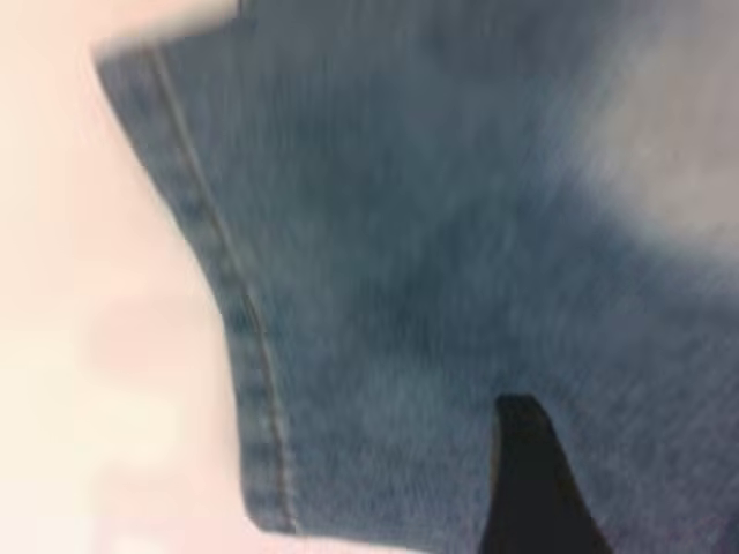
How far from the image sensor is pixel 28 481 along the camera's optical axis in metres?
0.27

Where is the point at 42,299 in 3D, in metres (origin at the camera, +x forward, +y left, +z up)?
(0.252, 0.118, -0.005)

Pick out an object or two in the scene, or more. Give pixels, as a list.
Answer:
- pants (462, 231)

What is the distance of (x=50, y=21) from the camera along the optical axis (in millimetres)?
238

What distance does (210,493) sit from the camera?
247 millimetres

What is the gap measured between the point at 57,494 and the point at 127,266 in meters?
0.09

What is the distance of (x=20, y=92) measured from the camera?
0.795 feet

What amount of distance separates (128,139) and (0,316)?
81 millimetres

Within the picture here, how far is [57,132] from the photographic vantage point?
24.3cm

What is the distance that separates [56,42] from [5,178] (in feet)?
0.16

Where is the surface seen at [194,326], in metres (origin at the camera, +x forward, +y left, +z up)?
(0.242, 0.062, -0.014)

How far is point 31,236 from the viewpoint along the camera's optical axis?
0.25 metres

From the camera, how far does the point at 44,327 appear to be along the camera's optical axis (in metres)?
0.25

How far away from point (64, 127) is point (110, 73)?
0.99 inches

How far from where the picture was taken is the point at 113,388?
252mm
